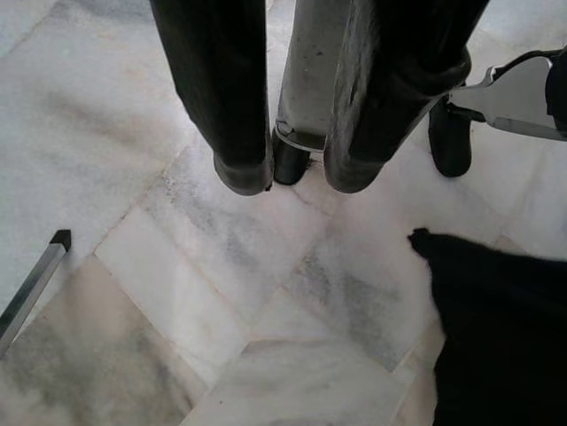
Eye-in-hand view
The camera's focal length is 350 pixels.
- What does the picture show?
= It shows a pale, veined tiled surface seen from above, with dark rounded parts and grey metal bars over it.
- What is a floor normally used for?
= A floor gives people a surface to walk on and supports furniture and other objects.
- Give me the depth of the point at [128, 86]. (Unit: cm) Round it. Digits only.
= 60
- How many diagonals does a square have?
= A square has two diagonals.
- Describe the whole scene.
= A pale, marble-like tiled surface with grey veining fills most of the view. Two dark, rounded shapes hang down from the top with a grey metal bar between them. A thin metal bar with a dark tip is at the left, and a black shape covers the lower right.
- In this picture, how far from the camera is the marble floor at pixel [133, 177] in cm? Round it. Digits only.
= 60
